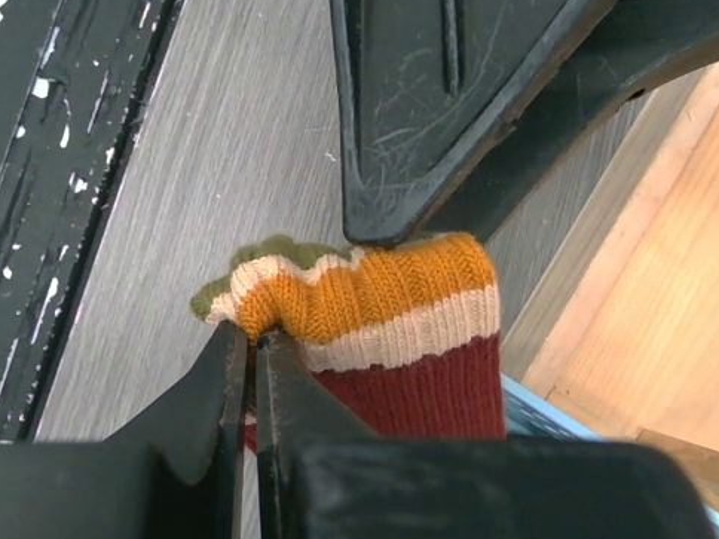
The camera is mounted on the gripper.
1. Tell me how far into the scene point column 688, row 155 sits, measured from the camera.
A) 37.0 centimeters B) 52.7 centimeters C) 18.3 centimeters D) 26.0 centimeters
A
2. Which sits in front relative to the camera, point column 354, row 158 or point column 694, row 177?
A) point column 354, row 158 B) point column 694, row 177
A
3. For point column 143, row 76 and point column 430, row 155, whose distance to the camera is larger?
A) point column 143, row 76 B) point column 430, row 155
A
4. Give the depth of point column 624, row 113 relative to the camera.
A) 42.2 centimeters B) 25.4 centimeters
A
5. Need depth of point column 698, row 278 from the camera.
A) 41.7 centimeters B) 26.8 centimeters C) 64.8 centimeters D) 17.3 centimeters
A
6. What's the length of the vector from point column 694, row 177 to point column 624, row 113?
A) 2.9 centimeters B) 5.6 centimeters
B
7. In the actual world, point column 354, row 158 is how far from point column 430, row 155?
1.5 centimeters
